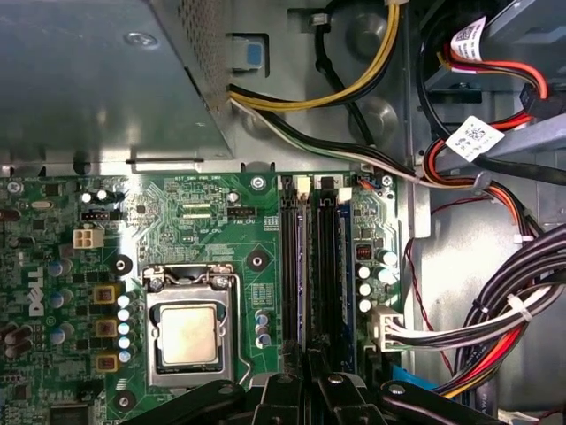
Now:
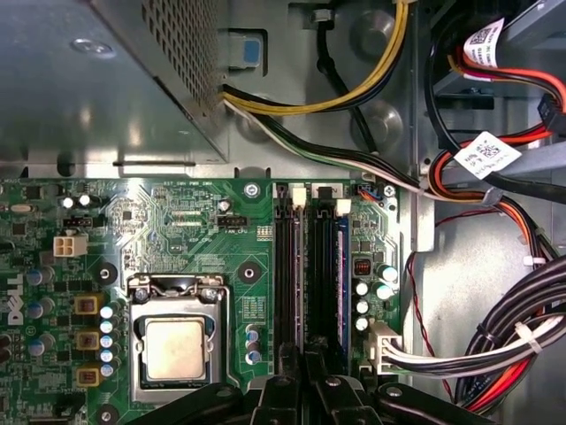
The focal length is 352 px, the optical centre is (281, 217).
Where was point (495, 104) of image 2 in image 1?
[483, 98]
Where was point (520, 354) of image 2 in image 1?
[513, 322]
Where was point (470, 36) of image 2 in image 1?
[456, 34]
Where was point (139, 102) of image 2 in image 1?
[167, 92]
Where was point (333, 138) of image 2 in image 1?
[333, 133]
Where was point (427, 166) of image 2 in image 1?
[422, 157]
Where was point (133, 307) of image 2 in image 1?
[148, 296]
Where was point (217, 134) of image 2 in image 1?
[226, 130]
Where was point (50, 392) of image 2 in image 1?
[70, 380]
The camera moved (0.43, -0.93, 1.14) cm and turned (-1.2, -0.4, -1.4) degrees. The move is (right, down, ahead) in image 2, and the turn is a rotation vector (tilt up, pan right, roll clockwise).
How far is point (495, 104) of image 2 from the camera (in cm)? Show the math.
Match in image 1: (483, 98)
Lens distortion: small
Without the rotation = (483, 98) rotated by (1.2, 0.4, 1.4) degrees = (491, 94)
Disparity in y = 94 - 104 = -10 px
Pixels from centre = 94 - 217 = -123 px
Depth = (focal length * move down - pixels from centre * move ahead) / disparity = (352 * (-0.93) - (-123) * 1.14) / (-10) = (-327.36 - (-140.22)) / (-10) = -187.14 / (-10) = 18.7 cm
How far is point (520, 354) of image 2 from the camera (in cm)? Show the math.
Match in image 1: (513, 322)
Lens distortion: small
Without the rotation = (513, 322) rotated by (1.2, 0.4, 1.4) degrees = (513, 320)
Disparity in y = 320 - 354 = -34 px
Pixels from centre = 320 - 217 = 103 px
Depth = (focal length * move down - pixels from centre * move ahead) / disparity = (352 * (-0.93) - 103 * 1.14) / (-34) = (-327.36 - 117.42) / (-34) = -444.78 / (-34) = 13.1 cm
